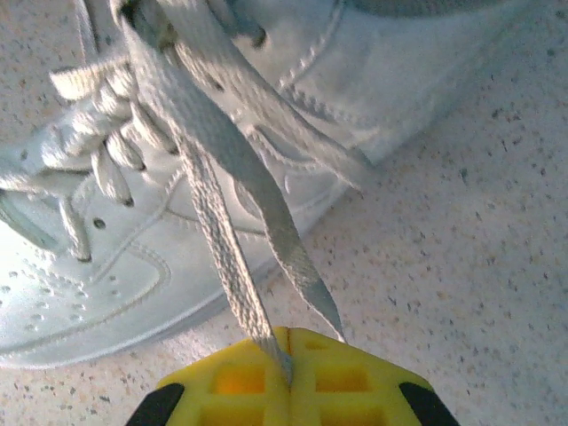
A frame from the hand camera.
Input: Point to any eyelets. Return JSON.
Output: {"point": [99, 224]}
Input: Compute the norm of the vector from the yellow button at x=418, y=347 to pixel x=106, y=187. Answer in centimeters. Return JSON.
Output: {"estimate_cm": null}
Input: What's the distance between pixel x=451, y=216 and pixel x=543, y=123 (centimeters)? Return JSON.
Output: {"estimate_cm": 6.0}
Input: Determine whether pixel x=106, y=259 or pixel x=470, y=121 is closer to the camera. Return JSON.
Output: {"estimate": "pixel x=106, y=259"}
